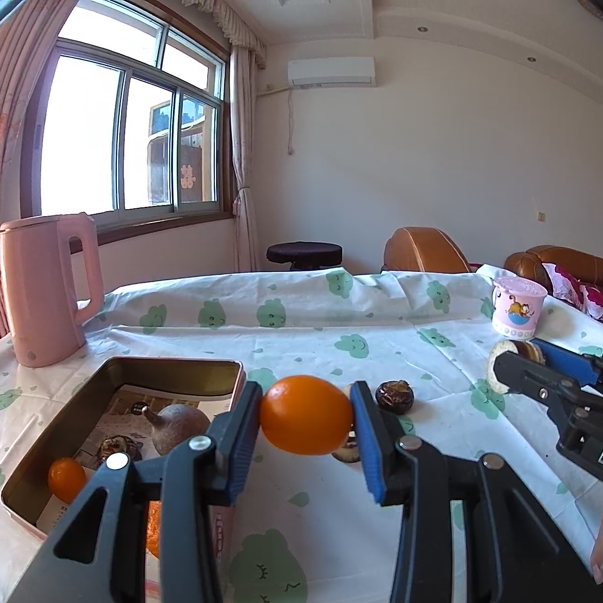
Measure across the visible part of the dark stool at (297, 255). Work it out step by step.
Actual size ≈ 57.6 cm
Opposite edges: (266, 255), (342, 255)
Size in the image = 342 - 266 = 76 px
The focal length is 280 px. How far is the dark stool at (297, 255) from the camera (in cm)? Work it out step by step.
Distance = focal length · actual size / size in the image = 280 · 57.6 / 76 = 212.2 cm
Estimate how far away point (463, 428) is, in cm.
21.3
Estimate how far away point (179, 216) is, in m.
1.63
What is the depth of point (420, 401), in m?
0.26
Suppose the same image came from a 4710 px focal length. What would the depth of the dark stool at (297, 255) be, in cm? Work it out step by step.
Distance = focal length · actual size / size in the image = 4710 · 57.6 / 76 = 3569.7 cm
